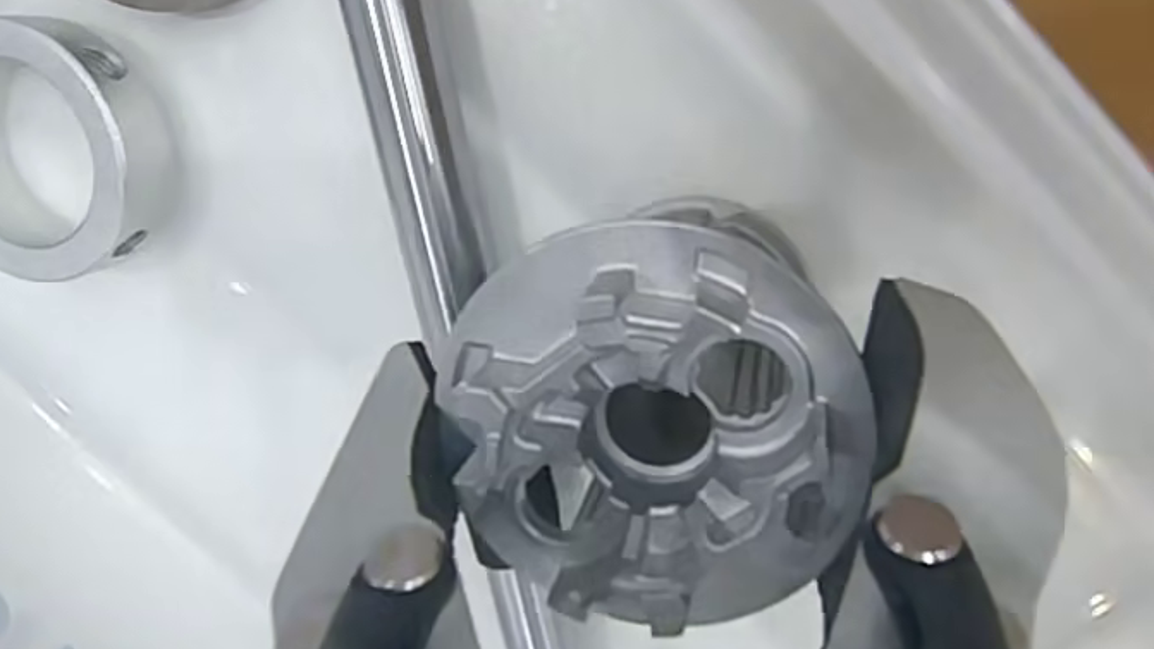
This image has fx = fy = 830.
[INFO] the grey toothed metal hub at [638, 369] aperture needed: 5.4 cm.
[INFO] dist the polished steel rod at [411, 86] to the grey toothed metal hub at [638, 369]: 7.2 cm.
